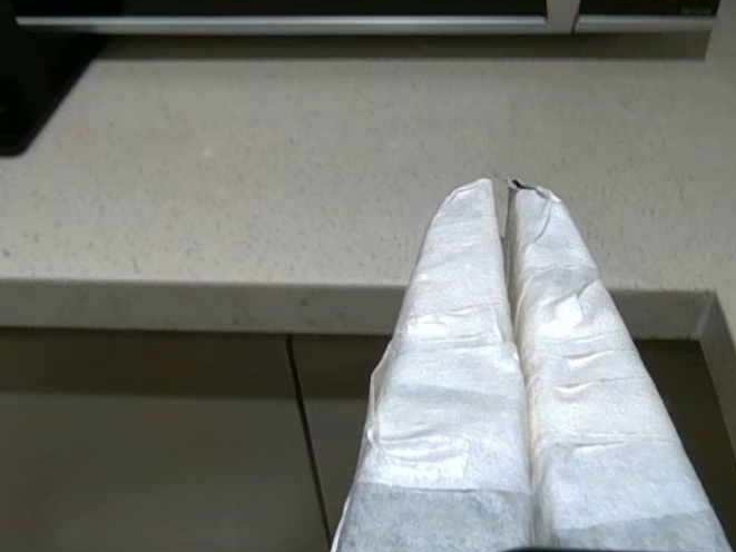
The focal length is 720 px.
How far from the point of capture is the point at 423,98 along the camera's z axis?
0.467 metres

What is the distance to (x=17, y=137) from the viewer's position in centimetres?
44.9

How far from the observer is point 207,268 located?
0.371 m

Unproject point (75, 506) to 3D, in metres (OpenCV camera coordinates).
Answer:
(-0.220, 0.174, 0.568)

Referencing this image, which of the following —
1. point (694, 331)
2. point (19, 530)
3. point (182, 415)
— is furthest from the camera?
point (19, 530)

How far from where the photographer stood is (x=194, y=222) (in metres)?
0.397

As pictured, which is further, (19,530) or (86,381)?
(19,530)

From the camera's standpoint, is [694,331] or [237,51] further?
[237,51]

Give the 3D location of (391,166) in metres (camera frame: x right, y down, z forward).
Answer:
(0.015, -0.065, 0.421)

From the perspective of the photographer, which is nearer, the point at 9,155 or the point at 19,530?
the point at 9,155

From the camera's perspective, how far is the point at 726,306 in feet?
1.092

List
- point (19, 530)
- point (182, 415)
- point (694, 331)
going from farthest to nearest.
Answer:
point (19, 530)
point (182, 415)
point (694, 331)

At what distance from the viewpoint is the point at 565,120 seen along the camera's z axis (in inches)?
17.47

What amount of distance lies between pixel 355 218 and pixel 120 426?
218 mm

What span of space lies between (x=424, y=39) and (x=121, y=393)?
318 millimetres

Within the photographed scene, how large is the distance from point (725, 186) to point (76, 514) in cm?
52.1

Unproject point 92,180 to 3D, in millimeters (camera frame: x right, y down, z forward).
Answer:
(-157, -55, 426)

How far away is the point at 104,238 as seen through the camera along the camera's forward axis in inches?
15.44

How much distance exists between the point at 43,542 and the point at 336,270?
16.36 inches

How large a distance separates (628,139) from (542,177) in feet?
0.222

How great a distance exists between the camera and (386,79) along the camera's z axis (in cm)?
48.6

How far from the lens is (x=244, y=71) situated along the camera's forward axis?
50.1 centimetres

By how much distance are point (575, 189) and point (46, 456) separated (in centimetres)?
40.0
